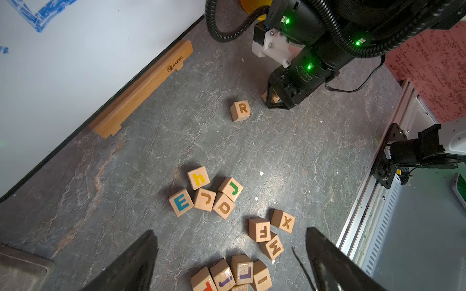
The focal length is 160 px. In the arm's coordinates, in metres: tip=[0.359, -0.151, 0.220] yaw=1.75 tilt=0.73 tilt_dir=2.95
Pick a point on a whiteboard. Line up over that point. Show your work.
Whiteboard: at (76, 46)
Spot straight below the gripper: (196, 201)
Offset right in the image ≈ -0.137 m
Offset up in the image ≈ 0.157 m
Image right, in the arm's axes = (cos(yaw), sin(yaw)) = (cos(1.75), sin(1.75)) = (-0.178, 0.984)
Image up, in the arm's axes = (-sin(yaw), cos(yaw)) = (-0.984, -0.178)
Move = offset right × image right + offset up × image up = -0.137 × (-0.178, 0.984) + 0.157 × (-0.984, -0.178) = (-0.130, -0.163) m
Goal = tip + move = (0.359, -0.151) + (-0.130, -0.163) = (0.229, -0.314) m
Length of the move = √((-0.130)² + (-0.163)²) = 0.208 m
Lined up to begin with (within 0.02 m)? 0.208 ≥ 0.02, so no
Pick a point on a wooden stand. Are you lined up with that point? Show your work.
Wooden stand: at (105, 124)
Spot straight below the gripper: (196, 201)
Offset right in the image ≈ -0.124 m
Offset up in the image ≈ 0.098 m
Image right, in the arm's axes = (cos(yaw), sin(yaw)) = (cos(1.75), sin(1.75)) = (-0.178, 0.984)
Image up, in the arm's axes = (-sin(yaw), cos(yaw)) = (-0.984, -0.178)
Move = offset right × image right + offset up × image up = -0.124 × (-0.178, 0.984) + 0.098 × (-0.984, -0.178) = (-0.074, -0.139) m
Goal = tip + move = (0.359, -0.151) + (-0.074, -0.139) = (0.285, -0.290) m
Length of the move = √((-0.074)² + (-0.139)²) = 0.157 m
Lined up (within 0.02 m)? 0.157 ≥ 0.02, so no
